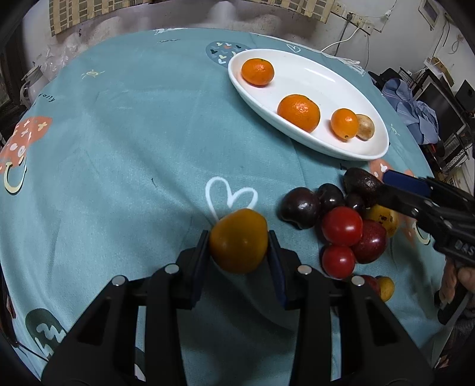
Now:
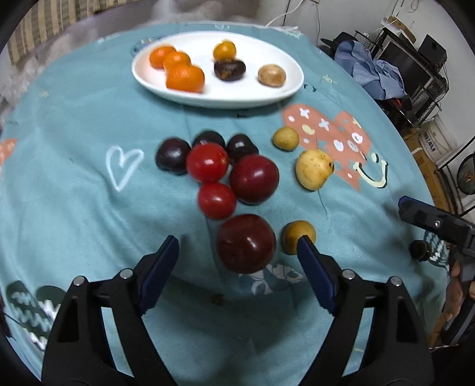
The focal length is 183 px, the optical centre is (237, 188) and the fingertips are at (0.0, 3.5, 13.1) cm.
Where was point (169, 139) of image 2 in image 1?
[302, 190]
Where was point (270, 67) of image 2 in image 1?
[363, 118]
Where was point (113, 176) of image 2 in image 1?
[217, 216]
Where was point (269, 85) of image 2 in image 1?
[358, 135]
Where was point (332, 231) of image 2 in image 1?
[399, 284]
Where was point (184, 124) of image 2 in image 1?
[298, 167]
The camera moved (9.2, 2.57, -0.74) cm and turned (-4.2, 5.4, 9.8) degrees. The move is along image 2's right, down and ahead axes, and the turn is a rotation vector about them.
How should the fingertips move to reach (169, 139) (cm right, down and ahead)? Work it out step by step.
Match in image 1: (302, 190)
Lens distortion: small
Corrected for the turn = (302, 190) rotated by (4.2, -5.4, -9.8) degrees = (282, 167)
Shift in x = 282 - 169 = 113 px
Pixels from centre = 282 - 237 = 45 px
Depth = (focal length * move right - pixels from centre * move ahead) / shift = (183 * 9.2 - 45 * (-0.74)) / 113 = (1683.6 - (-33.3)) / 113 = 1716.9 / 113 = 15.2 cm
Right of the camera ~ -6.0 cm
Down from the camera ~ -4.4 cm
Offset = (right, down, depth) - fingertips = (-6.0, -4.4, 15.2) - (0.0, 3.5, 13.1) = (-6.0, -7.9, 2.1) cm
Between the fingers? no
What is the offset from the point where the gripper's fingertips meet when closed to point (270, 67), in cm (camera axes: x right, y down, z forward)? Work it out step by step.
Match in image 1: (363, 118)
Lens distortion: too large to triangulate
Depth ~ 21.0 cm
Right of the camera ~ 4.6 cm
Down from the camera ~ -16.8 cm
Offset = (right, down, depth) - fingertips = (4.6, -16.8, 21.0) - (0.0, 3.5, 13.1) = (4.6, -20.3, 7.9) cm
Between the fingers? no
